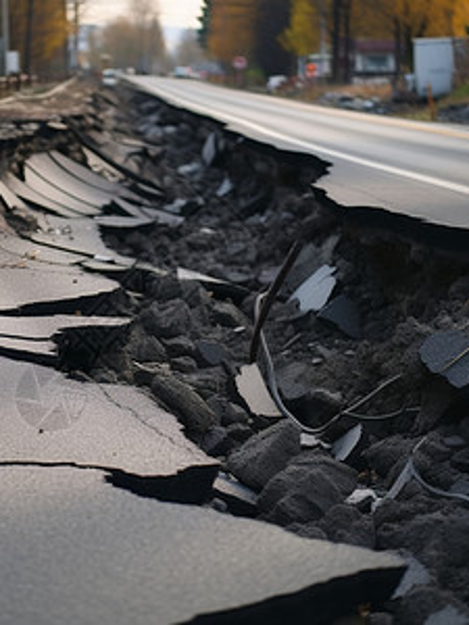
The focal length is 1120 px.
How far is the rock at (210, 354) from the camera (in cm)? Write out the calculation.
Endpoints: (195, 353), (229, 353)
Physical span ≈ 19.8 cm
Span in the image = 229 - 195 = 34 px
Depth = focal length · physical span / span in the image = 1120 · 19.8 / 34 = 652.2 cm
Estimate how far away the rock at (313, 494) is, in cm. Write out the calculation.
Endpoints: (269, 522), (341, 463)
Physical span ≈ 32.7 cm
Span in the image = √((341 - 269)² + (522 - 463)²) = 93 px
Depth = focal length · physical span / span in the image = 1120 · 32.7 / 93 = 393.8 cm
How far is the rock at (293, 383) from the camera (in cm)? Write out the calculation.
Endpoints: (293, 361), (293, 400)
Physical span ≈ 21.0 cm
Span in the image = 400 - 361 = 39 px
Depth = focal length · physical span / span in the image = 1120 · 21.0 / 39 = 603.1 cm
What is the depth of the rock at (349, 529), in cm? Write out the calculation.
Endpoints: (316, 523), (375, 534)
Physical span ≈ 19.6 cm
Span in the image = √((375 - 316)² + (534 - 523)²) = 60 px
Depth = focal length · physical span / span in the image = 1120 · 19.6 / 60 = 365.9 cm
